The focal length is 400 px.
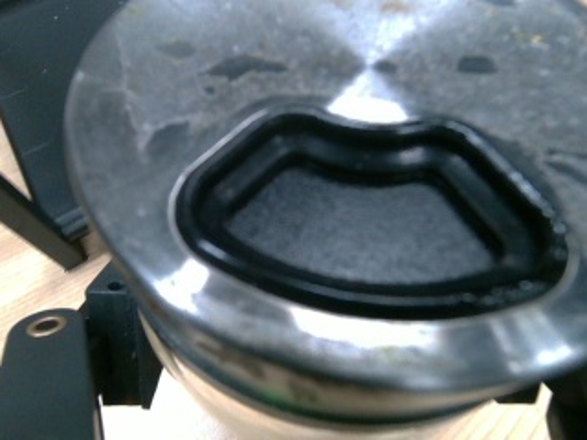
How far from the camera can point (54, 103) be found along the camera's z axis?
7.77 inches

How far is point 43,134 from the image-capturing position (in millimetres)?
187

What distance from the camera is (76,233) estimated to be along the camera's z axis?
6.10 inches

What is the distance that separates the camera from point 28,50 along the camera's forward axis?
0.22m

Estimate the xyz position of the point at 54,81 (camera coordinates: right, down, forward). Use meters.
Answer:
(-0.130, -0.075, 0.206)

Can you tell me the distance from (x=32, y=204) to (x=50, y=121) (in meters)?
0.08

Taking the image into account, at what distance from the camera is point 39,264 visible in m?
0.16

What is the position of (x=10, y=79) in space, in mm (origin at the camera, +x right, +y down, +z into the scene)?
(-157, -78, 208)

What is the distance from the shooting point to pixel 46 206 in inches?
6.52

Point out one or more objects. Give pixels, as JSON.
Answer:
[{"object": "metal-lidded jar", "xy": [351, 211]}]

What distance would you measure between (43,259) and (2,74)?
4.80 inches

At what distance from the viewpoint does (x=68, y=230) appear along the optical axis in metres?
0.15

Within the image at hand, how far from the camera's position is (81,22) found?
0.23m
